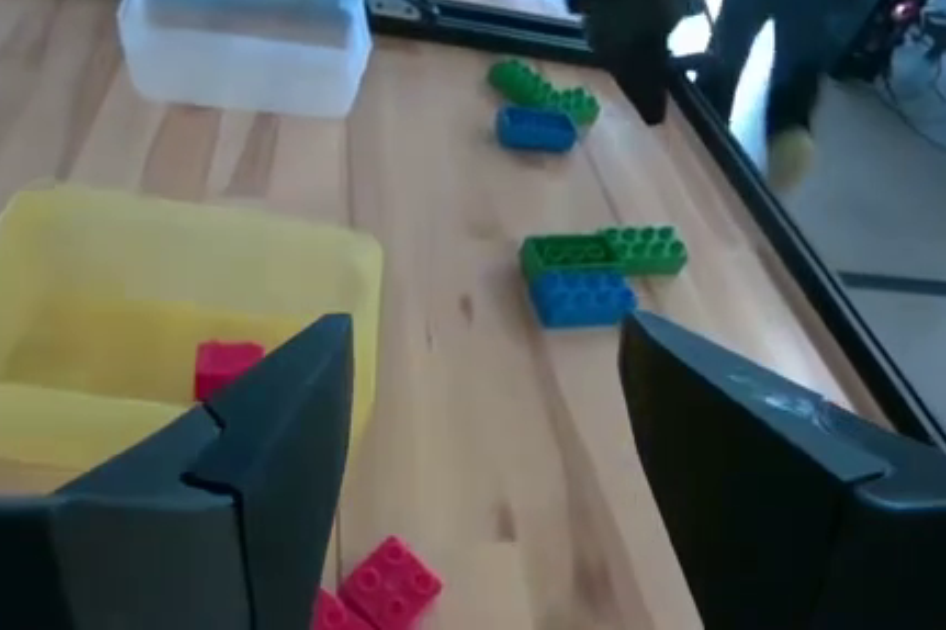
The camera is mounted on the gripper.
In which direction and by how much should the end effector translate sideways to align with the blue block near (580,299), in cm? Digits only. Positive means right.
+7.9

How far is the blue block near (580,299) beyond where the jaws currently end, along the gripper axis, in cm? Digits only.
31.6

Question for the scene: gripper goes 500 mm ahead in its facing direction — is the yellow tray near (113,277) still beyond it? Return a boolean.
false

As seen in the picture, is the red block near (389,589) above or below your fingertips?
below

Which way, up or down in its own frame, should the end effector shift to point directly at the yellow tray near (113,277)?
down

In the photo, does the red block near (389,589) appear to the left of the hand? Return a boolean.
true

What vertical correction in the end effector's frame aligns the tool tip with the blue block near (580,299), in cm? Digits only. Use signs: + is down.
+14.5

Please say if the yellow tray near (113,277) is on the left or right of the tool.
left

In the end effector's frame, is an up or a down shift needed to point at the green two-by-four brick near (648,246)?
down

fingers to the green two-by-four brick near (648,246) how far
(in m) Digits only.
0.427

